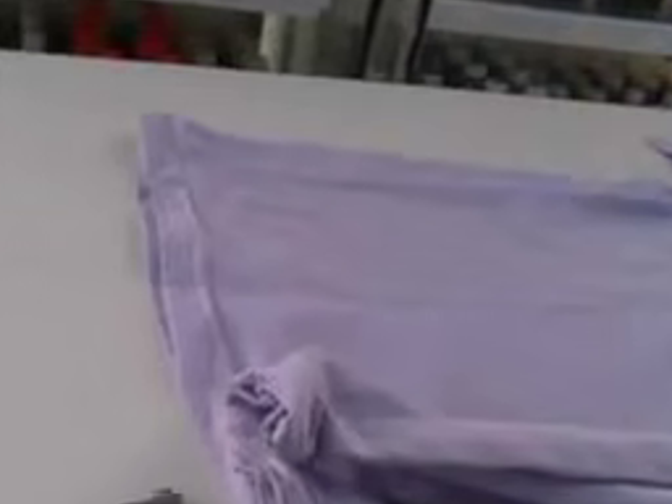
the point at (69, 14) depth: 104.7 centimetres
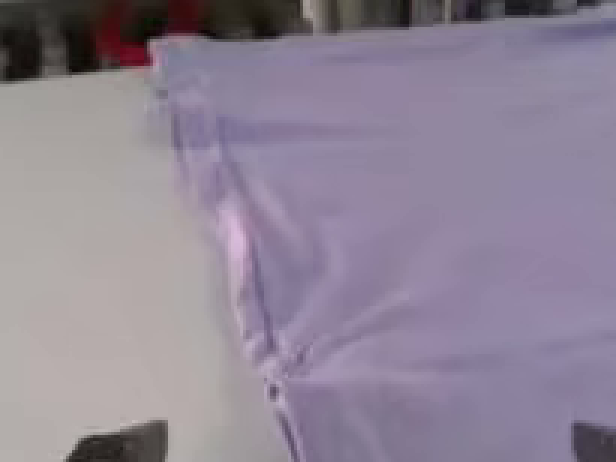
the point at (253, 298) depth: 35.6 centimetres
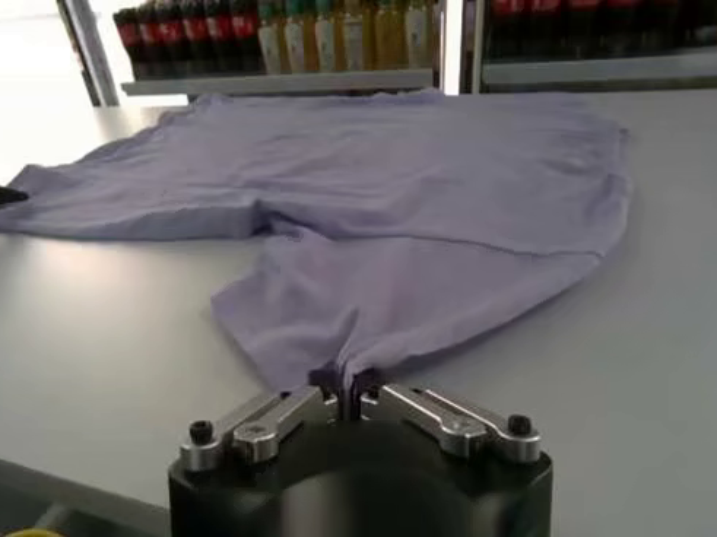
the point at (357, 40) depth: 109.7 centimetres
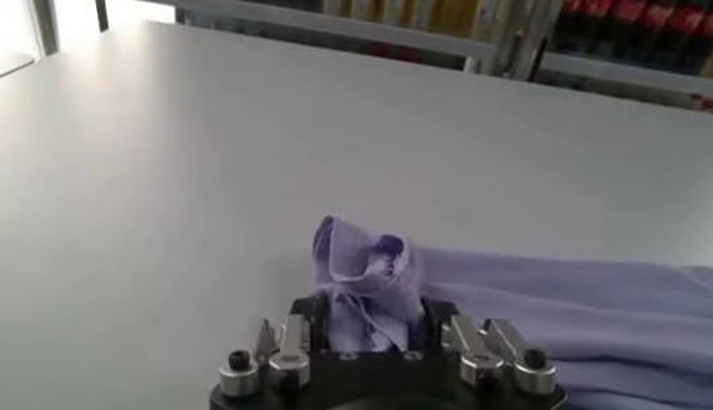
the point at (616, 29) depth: 103.0 centimetres
